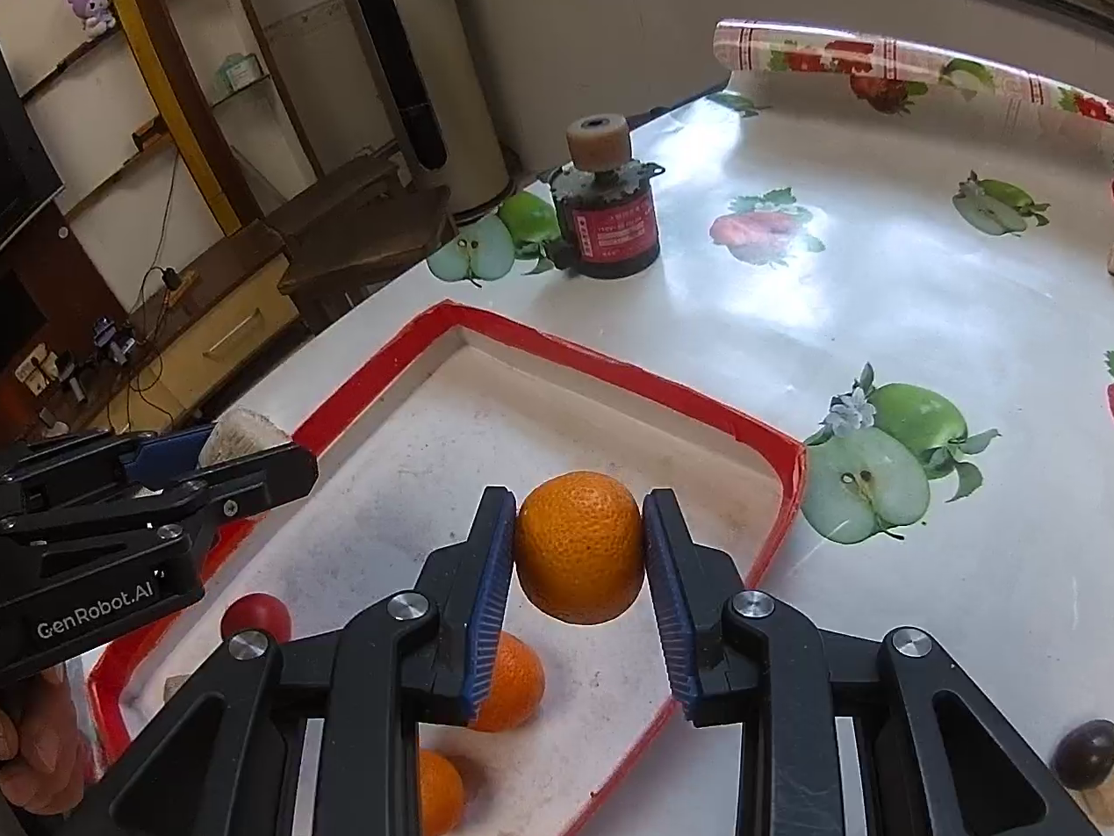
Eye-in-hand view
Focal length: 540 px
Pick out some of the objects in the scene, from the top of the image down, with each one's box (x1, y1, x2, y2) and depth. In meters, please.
dark glass bottle: [549, 115, 664, 278]; 0.282 m
dark wooden chair: [266, 157, 455, 333]; 1.118 m
beige block: [198, 407, 291, 468]; 0.161 m
red ball: [219, 593, 292, 644]; 0.179 m

